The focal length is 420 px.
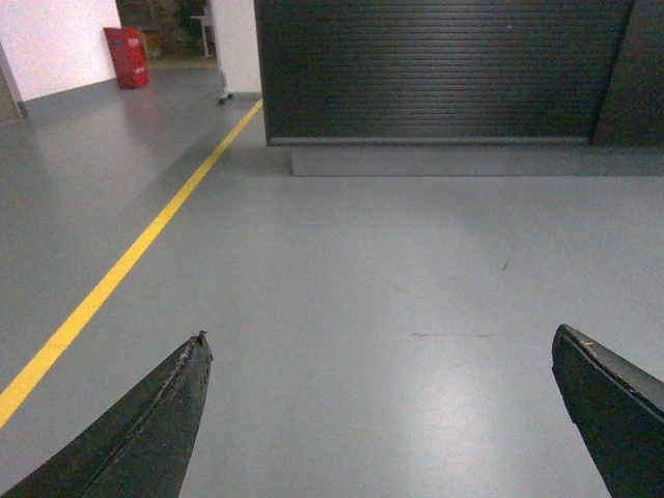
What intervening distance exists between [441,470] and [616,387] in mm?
609

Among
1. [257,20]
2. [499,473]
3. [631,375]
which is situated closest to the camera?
[631,375]

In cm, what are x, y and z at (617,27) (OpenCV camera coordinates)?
(88.2, -73.6, 133.1)

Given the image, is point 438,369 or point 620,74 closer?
point 438,369

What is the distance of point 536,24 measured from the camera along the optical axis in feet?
4.34

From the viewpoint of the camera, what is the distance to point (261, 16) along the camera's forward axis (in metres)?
1.33

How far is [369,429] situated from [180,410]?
634 millimetres

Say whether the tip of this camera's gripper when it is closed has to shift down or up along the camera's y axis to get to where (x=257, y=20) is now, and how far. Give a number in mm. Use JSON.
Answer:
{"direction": "up", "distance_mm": 787}

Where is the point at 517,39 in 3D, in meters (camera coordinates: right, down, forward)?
(0.567, -0.705, 1.347)

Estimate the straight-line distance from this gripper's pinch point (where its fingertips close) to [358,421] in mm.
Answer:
625

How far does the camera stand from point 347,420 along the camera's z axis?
2.219ft

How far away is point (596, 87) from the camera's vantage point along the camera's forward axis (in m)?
1.42

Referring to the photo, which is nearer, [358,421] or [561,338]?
[561,338]

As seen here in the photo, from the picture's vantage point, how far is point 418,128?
1.49 m

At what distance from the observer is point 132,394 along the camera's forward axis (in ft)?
0.25

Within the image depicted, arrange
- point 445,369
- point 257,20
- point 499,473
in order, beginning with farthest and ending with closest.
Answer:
point 257,20 → point 445,369 → point 499,473

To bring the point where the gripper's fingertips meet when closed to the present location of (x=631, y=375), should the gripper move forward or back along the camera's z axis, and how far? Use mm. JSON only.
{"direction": "back", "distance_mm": 22}

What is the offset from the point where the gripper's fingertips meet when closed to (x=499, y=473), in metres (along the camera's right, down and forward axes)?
(0.217, 0.289, 0.493)

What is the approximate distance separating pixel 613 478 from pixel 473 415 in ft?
2.16

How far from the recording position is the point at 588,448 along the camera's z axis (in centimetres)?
8.8

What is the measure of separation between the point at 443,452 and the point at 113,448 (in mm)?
651

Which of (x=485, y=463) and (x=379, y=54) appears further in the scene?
(x=379, y=54)

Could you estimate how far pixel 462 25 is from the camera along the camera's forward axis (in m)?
1.33

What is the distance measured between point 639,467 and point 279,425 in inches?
25.89

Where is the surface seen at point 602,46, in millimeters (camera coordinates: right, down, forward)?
(848, -688, 1354)

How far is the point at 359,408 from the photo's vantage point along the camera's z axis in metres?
0.70
